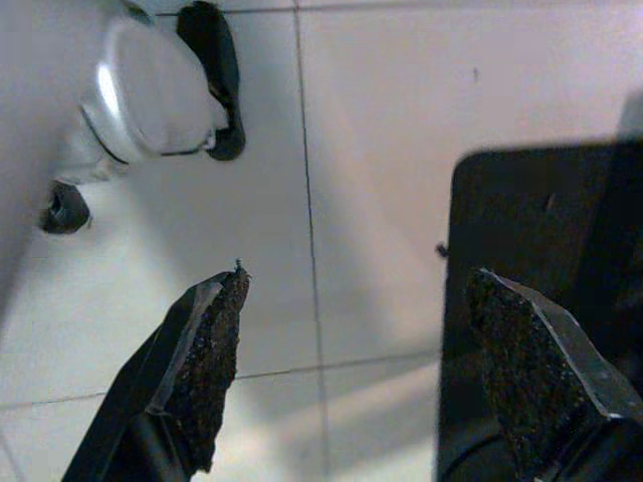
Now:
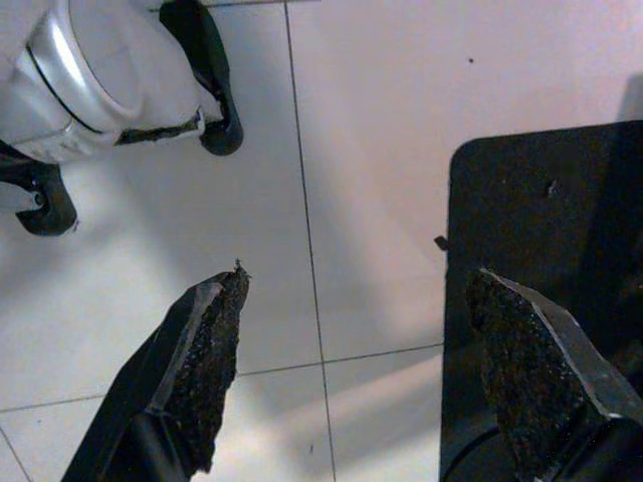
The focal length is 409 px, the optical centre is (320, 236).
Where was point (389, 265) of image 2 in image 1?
[389, 272]
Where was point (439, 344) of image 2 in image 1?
[437, 352]
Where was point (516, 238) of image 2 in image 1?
[515, 248]
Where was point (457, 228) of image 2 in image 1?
[457, 236]
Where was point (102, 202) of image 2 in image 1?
[108, 201]
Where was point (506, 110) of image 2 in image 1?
[509, 123]
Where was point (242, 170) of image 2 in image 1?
[248, 173]
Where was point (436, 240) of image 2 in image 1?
[437, 247]
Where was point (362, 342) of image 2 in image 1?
[360, 348]
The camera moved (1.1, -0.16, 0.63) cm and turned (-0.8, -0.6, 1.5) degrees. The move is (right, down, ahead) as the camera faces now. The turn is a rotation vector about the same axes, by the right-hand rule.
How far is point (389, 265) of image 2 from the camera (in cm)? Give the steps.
Same point in image 1: (389, 272)
Lens distortion: small
Without the rotation = (389, 272) rotated by (0.8, 0.6, -1.5) degrees = (394, 264)
Disparity in x = 394 - 389 = 5 px, too small to triangulate
Depth by eye ≈ 67.8 cm
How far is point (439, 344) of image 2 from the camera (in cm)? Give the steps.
Same point in image 1: (437, 352)
Lens distortion: small
Without the rotation = (437, 352) rotated by (0.8, 0.6, -1.5) degrees = (444, 343)
Disparity in x = 444 - 439 = 5 px, too small to triangulate
Depth by eye ≈ 74.6 cm
